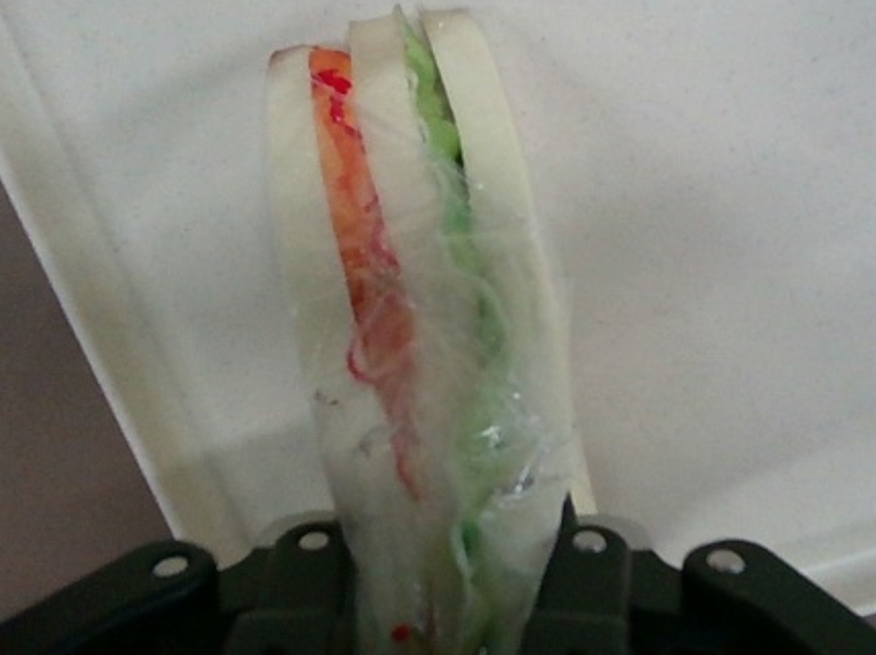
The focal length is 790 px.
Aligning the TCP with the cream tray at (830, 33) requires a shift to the right.
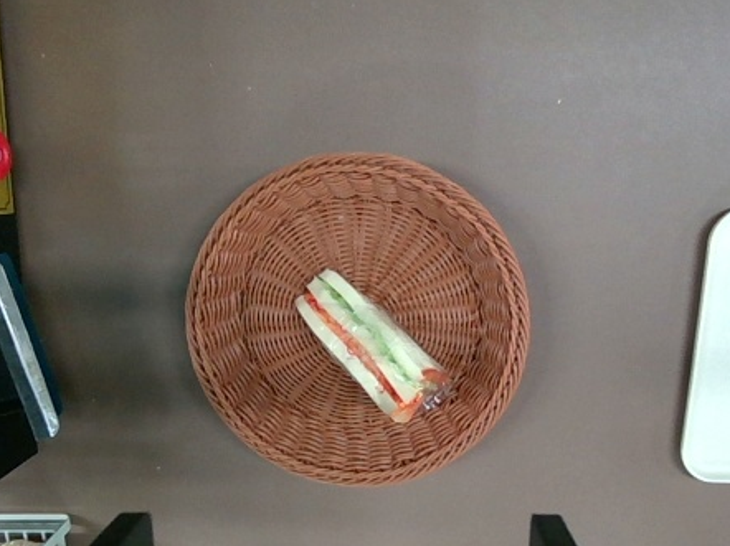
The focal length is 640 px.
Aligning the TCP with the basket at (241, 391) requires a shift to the left.
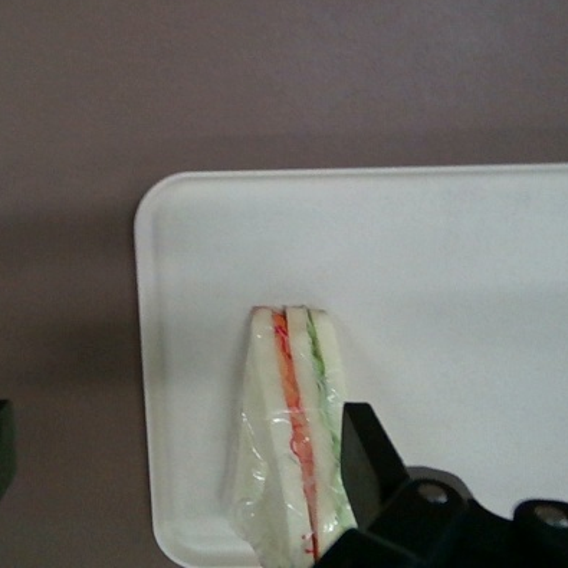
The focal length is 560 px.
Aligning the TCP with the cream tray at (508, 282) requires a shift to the right.
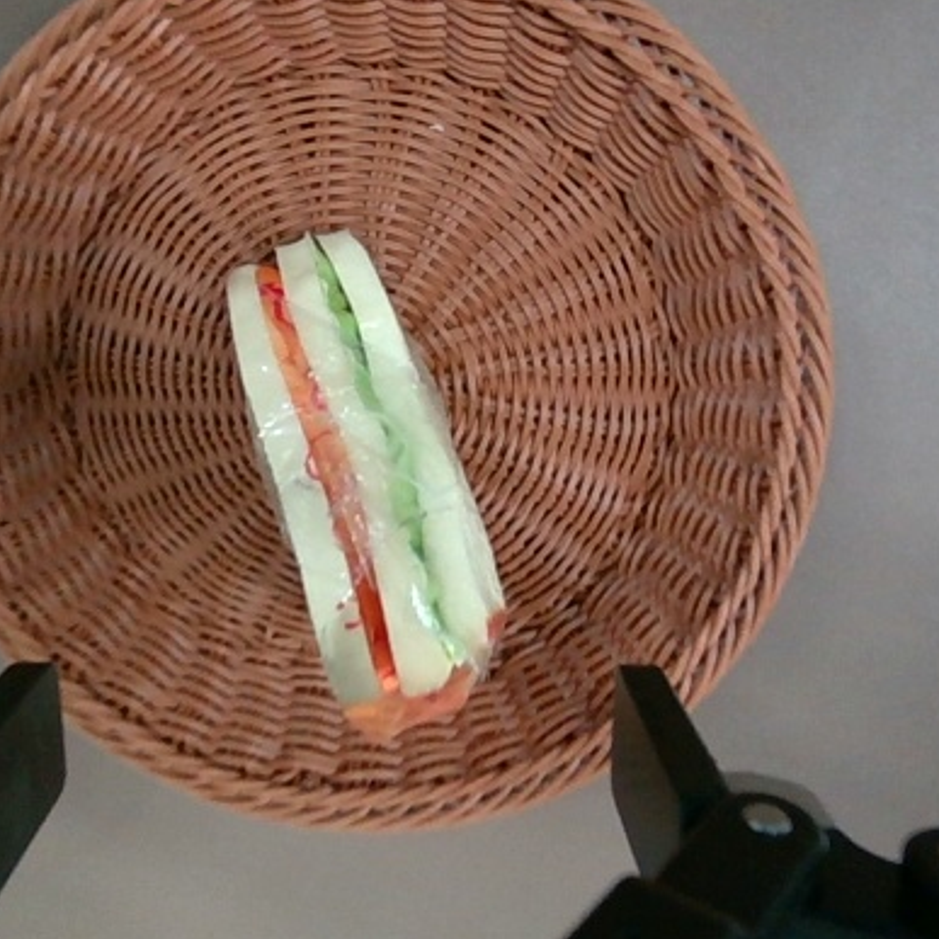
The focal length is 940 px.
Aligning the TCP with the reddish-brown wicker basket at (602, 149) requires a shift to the right.
